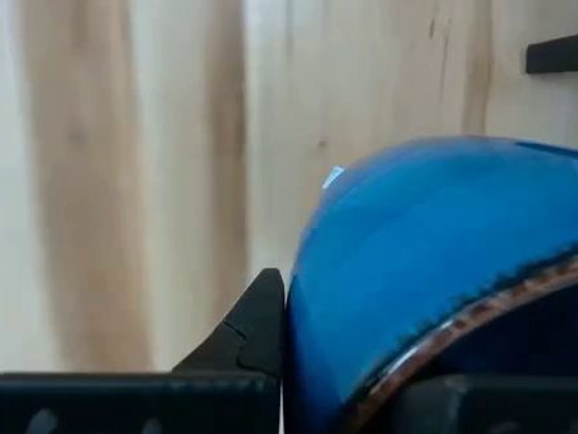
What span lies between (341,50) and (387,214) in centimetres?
10.6

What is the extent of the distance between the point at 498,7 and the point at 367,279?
152 millimetres

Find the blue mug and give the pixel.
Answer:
[465,251]

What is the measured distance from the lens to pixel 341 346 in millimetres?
69

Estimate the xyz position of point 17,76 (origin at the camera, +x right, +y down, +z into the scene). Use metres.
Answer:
(-0.105, -0.055, 0.156)

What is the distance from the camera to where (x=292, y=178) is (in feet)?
0.577

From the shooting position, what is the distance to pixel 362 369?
0.062 m

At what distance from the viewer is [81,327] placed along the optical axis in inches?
7.02

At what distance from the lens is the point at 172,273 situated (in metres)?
0.178

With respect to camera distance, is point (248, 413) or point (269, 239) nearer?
point (248, 413)

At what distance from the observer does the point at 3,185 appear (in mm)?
163

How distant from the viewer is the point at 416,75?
0.173m

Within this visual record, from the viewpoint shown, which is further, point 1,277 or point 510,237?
point 1,277

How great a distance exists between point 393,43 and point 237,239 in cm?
10.0

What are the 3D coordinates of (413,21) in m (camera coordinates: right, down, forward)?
(0.048, -0.076, 0.169)

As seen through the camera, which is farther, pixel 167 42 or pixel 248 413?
pixel 167 42

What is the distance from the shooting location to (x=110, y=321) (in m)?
0.179

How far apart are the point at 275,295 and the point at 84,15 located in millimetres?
137
